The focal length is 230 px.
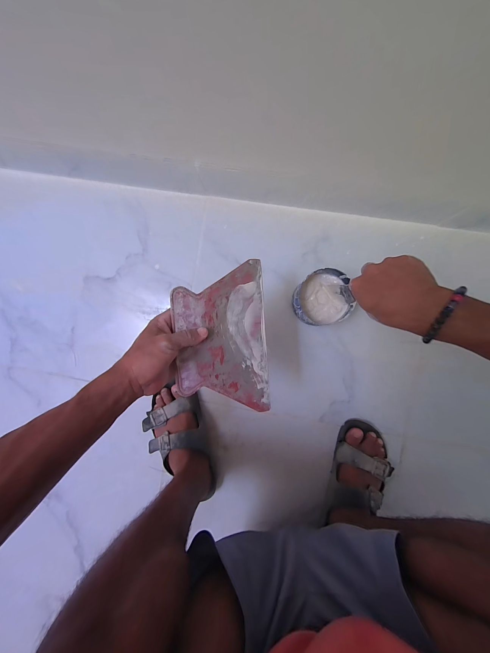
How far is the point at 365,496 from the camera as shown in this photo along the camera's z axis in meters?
0.44

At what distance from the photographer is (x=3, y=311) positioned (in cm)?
53.4

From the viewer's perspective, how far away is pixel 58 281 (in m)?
0.53

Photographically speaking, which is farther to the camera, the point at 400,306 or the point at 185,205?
the point at 185,205

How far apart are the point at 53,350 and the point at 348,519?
2.299ft

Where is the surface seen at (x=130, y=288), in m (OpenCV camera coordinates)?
(-0.257, -0.086, 0.529)

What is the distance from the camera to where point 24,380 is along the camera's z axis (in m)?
0.53

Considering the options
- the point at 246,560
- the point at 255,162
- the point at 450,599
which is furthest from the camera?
the point at 255,162

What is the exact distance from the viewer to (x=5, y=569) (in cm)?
49.7

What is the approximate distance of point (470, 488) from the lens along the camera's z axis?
1.556 feet

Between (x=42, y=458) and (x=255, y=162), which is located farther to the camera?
(x=255, y=162)

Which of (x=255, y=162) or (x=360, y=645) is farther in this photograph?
(x=255, y=162)

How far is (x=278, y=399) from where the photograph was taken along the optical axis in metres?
0.52

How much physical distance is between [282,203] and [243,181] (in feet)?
0.31

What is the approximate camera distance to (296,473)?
1.638 feet

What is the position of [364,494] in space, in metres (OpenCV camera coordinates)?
(0.224, 0.315, 0.441)

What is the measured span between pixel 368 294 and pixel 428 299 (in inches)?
2.43

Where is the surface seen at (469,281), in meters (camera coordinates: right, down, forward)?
(0.471, -0.094, 0.493)

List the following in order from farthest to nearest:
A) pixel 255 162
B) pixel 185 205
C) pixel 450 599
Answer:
pixel 185 205, pixel 255 162, pixel 450 599

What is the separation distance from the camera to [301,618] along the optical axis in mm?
283

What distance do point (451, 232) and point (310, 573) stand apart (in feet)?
2.10

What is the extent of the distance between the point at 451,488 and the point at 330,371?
33.1cm

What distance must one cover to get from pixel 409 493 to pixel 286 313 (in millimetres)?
447
